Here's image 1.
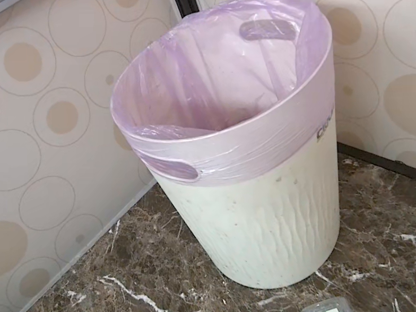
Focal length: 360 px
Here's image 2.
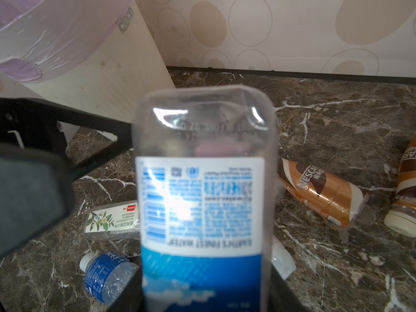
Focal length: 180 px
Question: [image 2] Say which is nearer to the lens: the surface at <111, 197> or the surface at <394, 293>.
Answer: The surface at <394, 293>, by the look of it.

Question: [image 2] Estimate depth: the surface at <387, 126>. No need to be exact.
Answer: 31 cm from the camera.

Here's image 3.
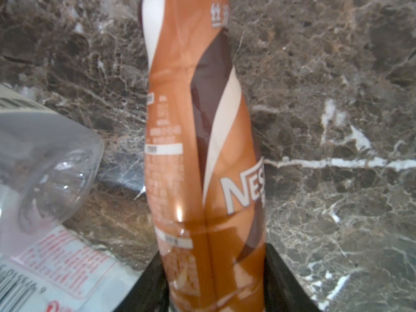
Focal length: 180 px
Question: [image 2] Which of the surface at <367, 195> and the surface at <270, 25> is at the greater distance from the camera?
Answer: It would be the surface at <270, 25>.

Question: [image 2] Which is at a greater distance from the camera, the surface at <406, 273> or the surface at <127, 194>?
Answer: The surface at <127, 194> lies farther out.

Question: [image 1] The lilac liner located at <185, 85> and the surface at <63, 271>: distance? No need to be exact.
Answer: 46 cm

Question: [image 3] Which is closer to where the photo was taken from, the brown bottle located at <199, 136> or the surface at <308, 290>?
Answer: The brown bottle located at <199, 136> is closer.

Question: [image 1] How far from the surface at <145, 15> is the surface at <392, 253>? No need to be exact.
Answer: My estimate is 57 cm.

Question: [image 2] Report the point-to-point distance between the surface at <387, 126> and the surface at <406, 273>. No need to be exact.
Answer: That's roughly 22 cm.

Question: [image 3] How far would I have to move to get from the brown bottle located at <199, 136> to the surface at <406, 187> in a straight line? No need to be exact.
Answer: 16 cm or so.

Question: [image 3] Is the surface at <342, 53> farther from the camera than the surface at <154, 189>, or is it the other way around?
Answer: It would be the surface at <342, 53>.

